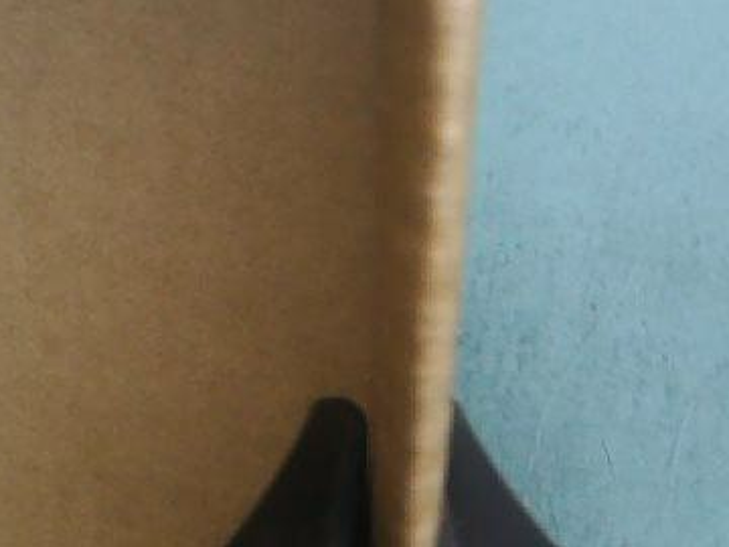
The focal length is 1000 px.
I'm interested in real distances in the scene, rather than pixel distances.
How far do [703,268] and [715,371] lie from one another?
39 mm

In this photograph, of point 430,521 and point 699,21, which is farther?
point 699,21

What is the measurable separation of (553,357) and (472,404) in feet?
0.114

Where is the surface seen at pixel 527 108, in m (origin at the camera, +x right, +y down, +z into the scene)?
(0.066, -0.066, 0.398)

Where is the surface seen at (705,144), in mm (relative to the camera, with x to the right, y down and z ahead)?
(135, -51, 393)

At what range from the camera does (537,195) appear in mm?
388

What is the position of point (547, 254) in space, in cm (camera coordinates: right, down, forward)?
(7.0, -0.7, 38.2)

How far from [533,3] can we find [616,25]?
35mm

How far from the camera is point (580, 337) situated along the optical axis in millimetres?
374

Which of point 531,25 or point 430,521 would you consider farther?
point 531,25

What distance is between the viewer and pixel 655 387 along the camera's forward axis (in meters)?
0.369

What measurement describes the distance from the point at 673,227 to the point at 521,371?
0.082 meters

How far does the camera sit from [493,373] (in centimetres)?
37.2

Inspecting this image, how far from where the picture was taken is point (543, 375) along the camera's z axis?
371 mm

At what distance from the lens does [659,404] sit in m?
0.367

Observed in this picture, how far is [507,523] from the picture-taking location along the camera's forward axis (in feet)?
0.304

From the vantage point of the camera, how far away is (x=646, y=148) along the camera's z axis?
15.45 inches

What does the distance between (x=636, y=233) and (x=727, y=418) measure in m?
0.074

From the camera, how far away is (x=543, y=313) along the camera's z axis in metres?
0.377

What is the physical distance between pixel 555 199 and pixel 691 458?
10.6 cm
